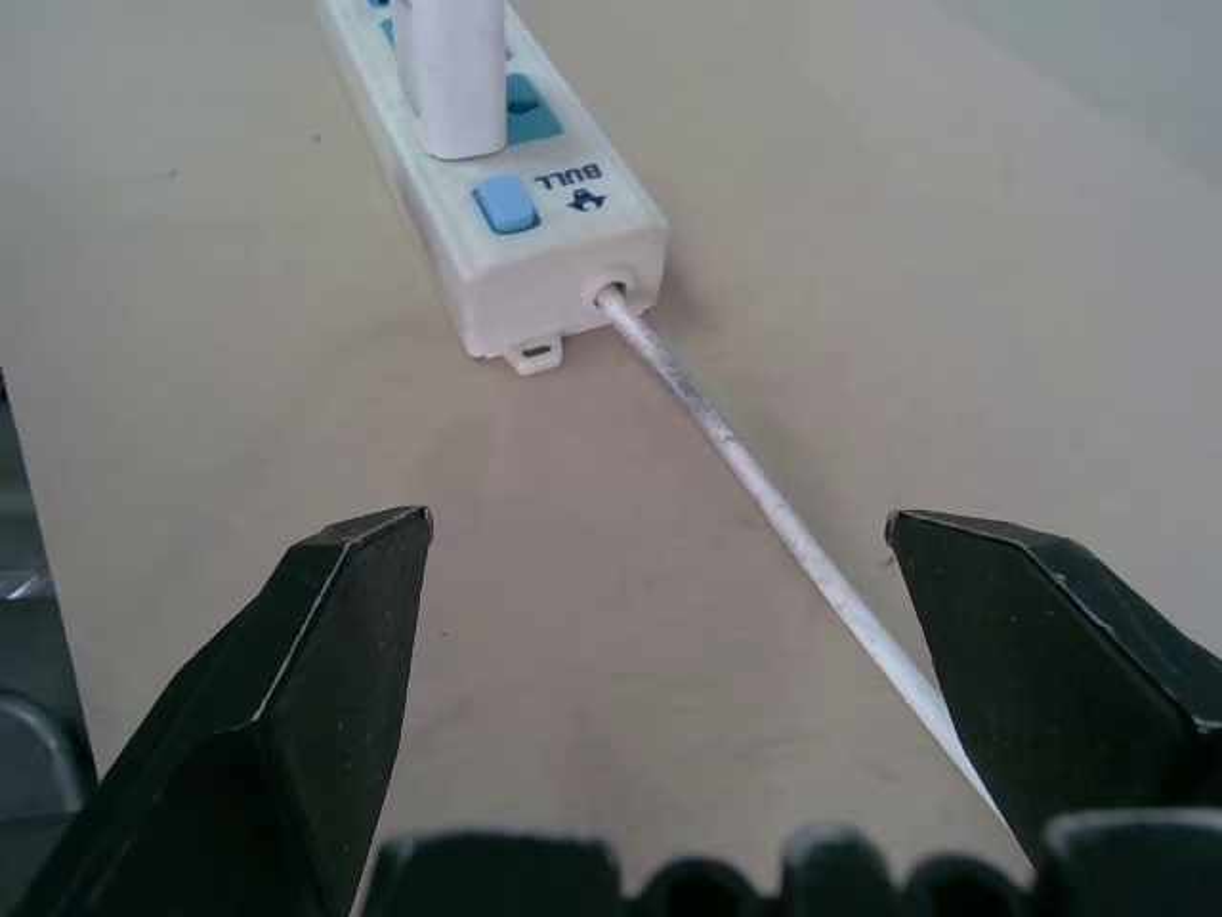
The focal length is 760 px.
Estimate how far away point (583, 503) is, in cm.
18.9
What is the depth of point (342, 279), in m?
0.223
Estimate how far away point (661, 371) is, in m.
0.203
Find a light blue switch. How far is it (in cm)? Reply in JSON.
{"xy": [503, 199], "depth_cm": 19.3}
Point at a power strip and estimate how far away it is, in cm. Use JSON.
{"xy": [527, 228], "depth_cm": 19.1}
